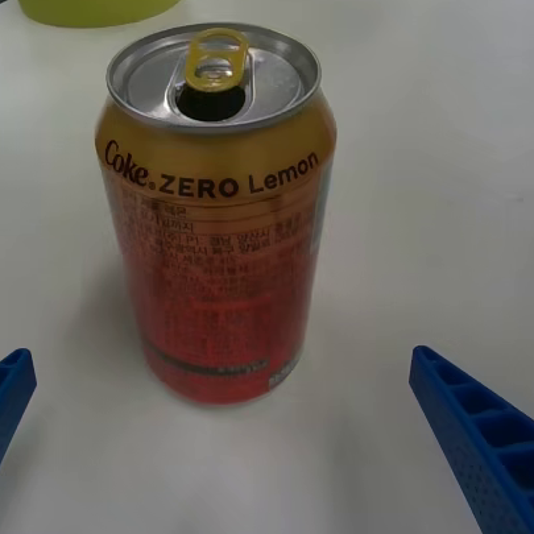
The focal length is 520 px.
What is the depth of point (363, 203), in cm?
27.5
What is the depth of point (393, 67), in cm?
38.5
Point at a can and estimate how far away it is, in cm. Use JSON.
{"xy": [216, 226], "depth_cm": 12.5}
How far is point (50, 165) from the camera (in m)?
0.31
